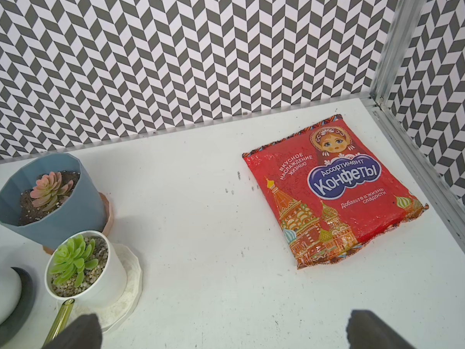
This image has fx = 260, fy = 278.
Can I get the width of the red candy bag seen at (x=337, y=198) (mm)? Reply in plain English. The red candy bag seen at (x=337, y=198): about 195 mm.
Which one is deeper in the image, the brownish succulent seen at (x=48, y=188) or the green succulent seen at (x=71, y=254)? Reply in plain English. Farther: the brownish succulent
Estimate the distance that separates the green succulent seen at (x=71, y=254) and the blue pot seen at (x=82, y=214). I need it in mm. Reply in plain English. About 87 mm, straight-line.
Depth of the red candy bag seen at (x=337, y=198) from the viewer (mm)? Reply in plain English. Close to 414 mm.
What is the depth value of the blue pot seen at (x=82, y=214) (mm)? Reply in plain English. Its depth is about 427 mm.
